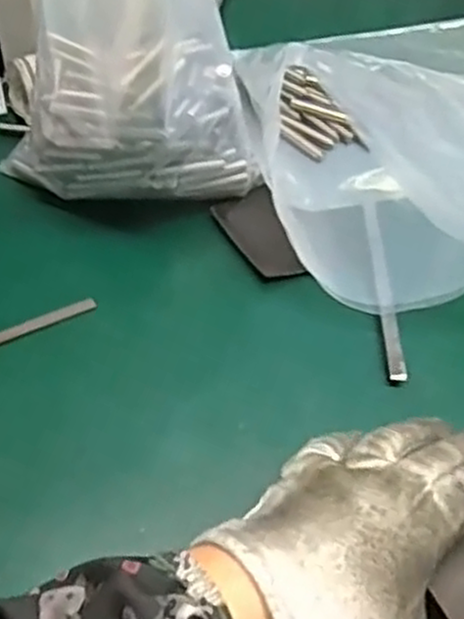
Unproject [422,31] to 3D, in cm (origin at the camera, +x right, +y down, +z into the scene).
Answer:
(15.9, -23.3, 64.2)

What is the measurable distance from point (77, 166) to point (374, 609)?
29.7 centimetres

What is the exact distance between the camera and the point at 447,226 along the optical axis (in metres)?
0.387

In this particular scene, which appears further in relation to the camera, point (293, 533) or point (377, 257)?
point (377, 257)

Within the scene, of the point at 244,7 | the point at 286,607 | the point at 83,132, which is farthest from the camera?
the point at 244,7

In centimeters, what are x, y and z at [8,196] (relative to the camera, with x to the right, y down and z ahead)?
(-14.8, -7.5, 49.4)

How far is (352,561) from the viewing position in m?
0.284

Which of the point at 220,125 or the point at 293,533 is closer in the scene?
the point at 293,533

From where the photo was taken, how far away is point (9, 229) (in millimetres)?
476

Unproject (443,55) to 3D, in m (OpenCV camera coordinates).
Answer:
(0.172, -0.207, 0.624)

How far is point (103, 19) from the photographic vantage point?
0.374 m

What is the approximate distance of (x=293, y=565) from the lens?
276 mm

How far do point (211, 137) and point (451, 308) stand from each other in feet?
0.564

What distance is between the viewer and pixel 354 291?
43.8 centimetres

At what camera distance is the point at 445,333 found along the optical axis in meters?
0.438

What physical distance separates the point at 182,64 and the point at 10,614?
0.310 meters

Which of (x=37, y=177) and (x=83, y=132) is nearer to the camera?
(x=83, y=132)

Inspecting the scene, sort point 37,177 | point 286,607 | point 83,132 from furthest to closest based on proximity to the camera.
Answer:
point 37,177
point 83,132
point 286,607

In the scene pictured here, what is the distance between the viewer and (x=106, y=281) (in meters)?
0.465

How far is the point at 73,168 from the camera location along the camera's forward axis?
456 mm

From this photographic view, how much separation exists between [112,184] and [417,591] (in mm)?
281

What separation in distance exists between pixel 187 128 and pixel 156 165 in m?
0.028

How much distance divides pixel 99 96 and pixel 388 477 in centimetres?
24.7
